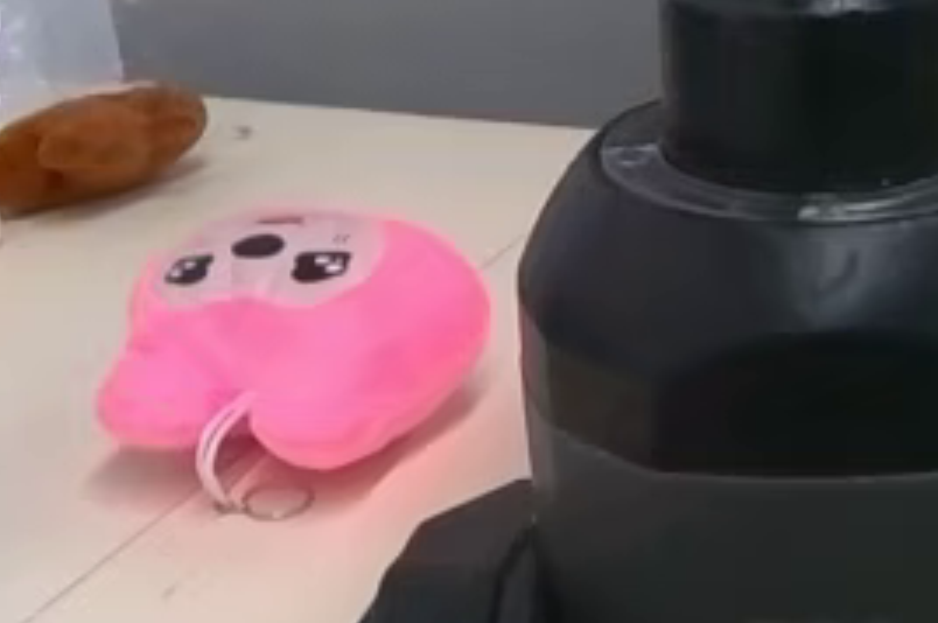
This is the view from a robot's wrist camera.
Check whether the width of the pink plush toy at 302,327 is under 0.045 metres.
(A) Yes
(B) No
(B) No
At what distance from the camera does the pink plush toy at 302,327 appear?
(A) 0.18 metres
(B) 0.33 metres
(C) 0.59 metres
(B) 0.33 metres
